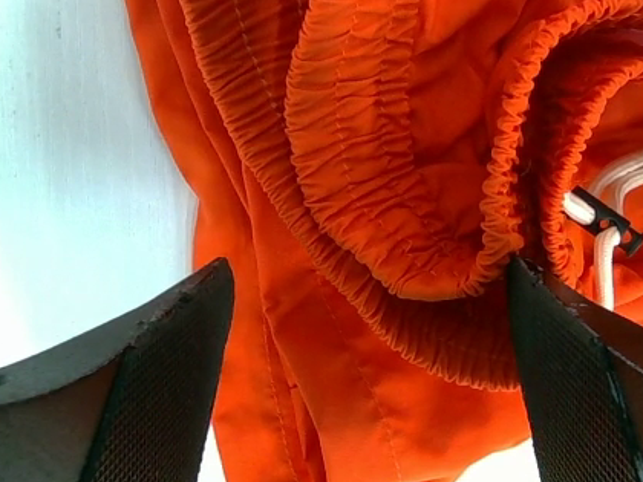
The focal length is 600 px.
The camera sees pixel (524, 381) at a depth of 131mm.
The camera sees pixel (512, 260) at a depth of 141mm.
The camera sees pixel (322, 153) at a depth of 147mm.
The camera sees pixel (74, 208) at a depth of 177mm.
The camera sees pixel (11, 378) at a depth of 83mm.
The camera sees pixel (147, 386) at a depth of 99mm.
